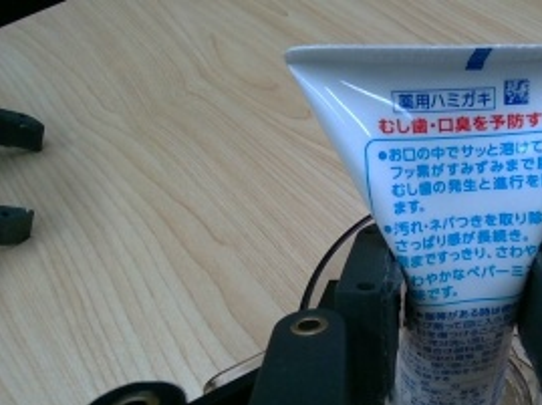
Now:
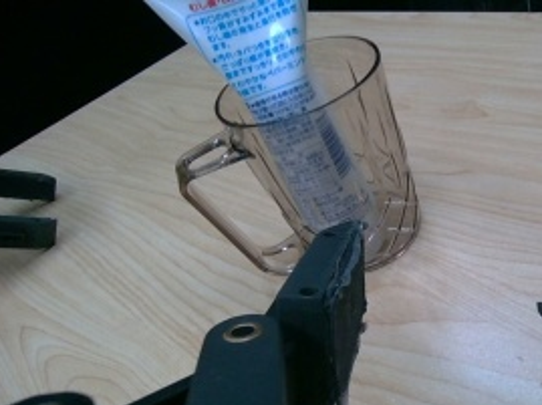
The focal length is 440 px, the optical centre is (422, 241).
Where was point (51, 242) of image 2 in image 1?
[24, 238]
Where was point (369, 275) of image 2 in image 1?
out of view
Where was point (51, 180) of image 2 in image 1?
[38, 127]
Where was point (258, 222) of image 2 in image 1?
hidden
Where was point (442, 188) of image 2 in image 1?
out of view
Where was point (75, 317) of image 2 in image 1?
[34, 397]
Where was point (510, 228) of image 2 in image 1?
out of view
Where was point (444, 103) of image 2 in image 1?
out of view
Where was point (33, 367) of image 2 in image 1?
out of view
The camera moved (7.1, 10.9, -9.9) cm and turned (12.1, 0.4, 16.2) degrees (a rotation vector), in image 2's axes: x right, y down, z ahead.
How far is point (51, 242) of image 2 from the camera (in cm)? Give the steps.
Same point in image 1: (24, 238)
Lens distortion: small
Corrected for the turn = (24, 238) rotated by (-12.1, -0.4, -16.2) degrees = (28, 451)
Parallax in y = 451 - 242 = 209 px
Pixels from centre = 451 - 241 = 210 px
Depth = (focal length · move down - pixels from centre · move ahead) / parallax = (440 · 10.9 - 210 · (-9.9)) / 209 = (4796 - (-2079)) / 209 = 6875 / 209 = 32.9 cm
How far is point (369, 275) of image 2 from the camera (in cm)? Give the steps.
Same point in image 1: out of view, so can't triangulate
Depth ≈ 24.1 cm
